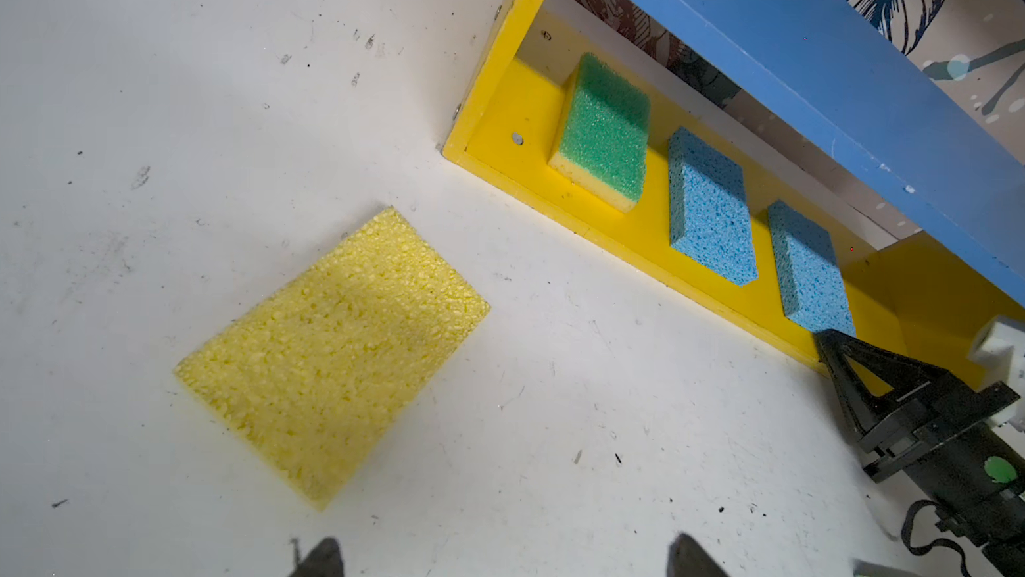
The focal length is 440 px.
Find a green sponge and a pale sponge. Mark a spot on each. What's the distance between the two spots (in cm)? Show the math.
Green sponge: pixel (600, 145), depth: about 31.7 cm
Pale sponge: pixel (311, 375), depth: about 18.8 cm
Offset across the image: about 20.1 cm
Depth offset = 31.7 - 18.8 = 12.9 cm
Total distance = sqrt(offset across the image^2 + depth offset^2) = sqrt(20.1^2 + 12.9^2) = 23.9 cm
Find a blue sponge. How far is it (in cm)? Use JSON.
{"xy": [710, 224], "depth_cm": 34.9}
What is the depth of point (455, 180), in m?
0.29
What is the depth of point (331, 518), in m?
0.18
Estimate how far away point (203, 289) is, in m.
0.20
